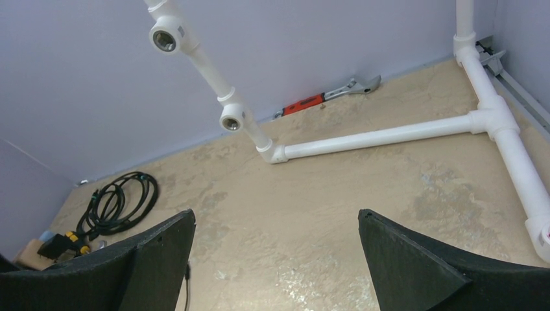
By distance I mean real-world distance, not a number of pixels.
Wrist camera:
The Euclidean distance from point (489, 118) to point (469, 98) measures 8 cm.
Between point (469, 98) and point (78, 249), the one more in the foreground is point (469, 98).
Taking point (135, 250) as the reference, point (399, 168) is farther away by 35 cm.
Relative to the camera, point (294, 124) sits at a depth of 61 cm.
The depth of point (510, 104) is 43 cm.
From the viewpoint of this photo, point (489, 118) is 39 cm away.
